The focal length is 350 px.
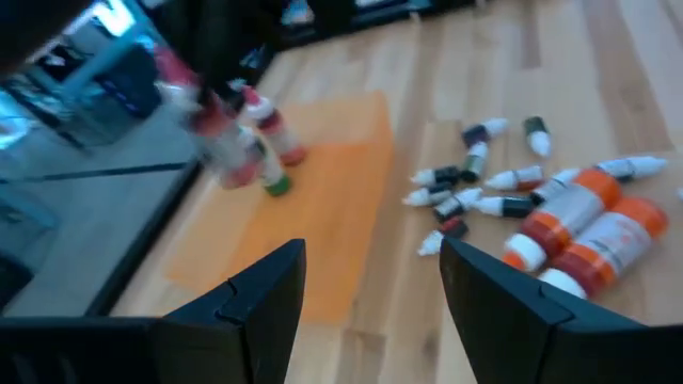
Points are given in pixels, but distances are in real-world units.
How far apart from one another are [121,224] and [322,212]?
2236mm

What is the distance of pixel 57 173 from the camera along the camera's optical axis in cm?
307.6

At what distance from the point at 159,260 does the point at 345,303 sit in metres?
0.28

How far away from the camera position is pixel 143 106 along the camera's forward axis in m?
3.04

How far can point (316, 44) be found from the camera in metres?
0.71

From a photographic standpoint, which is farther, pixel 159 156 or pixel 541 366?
pixel 159 156

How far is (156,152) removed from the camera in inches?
102.99

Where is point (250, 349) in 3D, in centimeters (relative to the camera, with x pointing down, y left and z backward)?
(2.8, 1.7, -6.2)

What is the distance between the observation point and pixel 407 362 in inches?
10.50

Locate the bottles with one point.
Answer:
(267, 144)

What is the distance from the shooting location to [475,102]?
42.2 centimetres

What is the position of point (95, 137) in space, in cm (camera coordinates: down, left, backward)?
(-54.6, 230.5, -317.7)

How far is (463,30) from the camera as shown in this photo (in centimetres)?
53.6

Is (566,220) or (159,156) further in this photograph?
(159,156)

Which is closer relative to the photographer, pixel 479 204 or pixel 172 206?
pixel 479 204

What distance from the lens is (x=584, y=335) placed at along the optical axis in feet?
0.17

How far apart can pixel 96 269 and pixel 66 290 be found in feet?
0.62

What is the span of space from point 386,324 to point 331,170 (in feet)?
0.70
